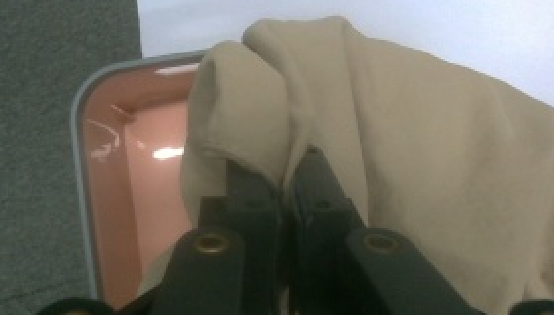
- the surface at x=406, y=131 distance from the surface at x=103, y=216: 218 mm.
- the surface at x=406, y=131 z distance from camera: 169 mm.
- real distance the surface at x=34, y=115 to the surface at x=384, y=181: 1073 mm.
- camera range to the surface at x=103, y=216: 294 mm.
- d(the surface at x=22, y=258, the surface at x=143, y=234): 840 mm.
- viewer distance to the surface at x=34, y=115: 1012 mm.
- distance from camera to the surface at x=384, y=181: 161 mm.
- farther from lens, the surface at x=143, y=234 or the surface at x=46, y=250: The surface at x=46, y=250.
